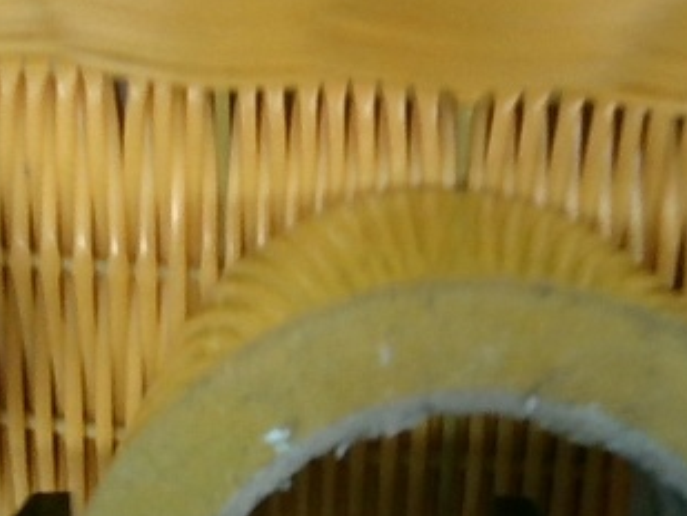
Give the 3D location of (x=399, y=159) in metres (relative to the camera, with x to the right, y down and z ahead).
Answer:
(0.009, -0.017, 0.147)

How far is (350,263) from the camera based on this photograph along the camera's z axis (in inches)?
4.62

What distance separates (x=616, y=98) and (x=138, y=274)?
0.087 metres

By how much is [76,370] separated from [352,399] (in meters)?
0.073

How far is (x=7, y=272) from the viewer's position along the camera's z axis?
153 millimetres

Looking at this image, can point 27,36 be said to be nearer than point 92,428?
Yes

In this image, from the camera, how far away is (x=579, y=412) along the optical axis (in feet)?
0.339

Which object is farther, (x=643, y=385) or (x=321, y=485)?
(x=321, y=485)

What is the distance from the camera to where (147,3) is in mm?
116

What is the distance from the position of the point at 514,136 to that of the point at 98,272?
0.252ft

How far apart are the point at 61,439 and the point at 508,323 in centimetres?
9.9

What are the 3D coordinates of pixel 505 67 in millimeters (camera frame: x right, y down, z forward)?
(25, -29, 131)

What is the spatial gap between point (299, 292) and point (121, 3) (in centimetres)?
4.7

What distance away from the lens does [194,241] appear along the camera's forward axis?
0.152 meters

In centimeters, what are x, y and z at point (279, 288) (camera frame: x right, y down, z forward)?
(-0.9, 0.4, 12.1)

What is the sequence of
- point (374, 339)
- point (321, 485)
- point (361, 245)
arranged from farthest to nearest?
point (321, 485), point (361, 245), point (374, 339)

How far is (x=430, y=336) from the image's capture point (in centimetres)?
10.2

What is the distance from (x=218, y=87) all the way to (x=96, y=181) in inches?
1.06

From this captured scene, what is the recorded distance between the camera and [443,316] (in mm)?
102

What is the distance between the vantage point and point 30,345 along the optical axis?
15.7 cm

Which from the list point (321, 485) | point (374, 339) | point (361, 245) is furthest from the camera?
point (321, 485)

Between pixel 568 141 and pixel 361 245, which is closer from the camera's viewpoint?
pixel 361 245

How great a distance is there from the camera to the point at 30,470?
164 mm
